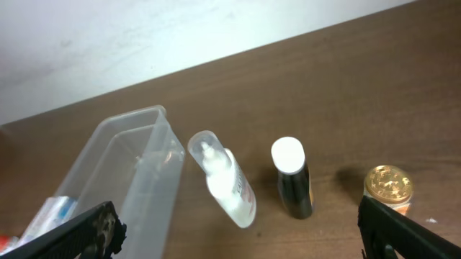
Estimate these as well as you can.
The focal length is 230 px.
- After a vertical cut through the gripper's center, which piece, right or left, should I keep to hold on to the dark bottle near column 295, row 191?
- right
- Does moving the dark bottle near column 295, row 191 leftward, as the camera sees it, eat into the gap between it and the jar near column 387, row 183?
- no
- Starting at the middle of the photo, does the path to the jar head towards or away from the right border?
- towards
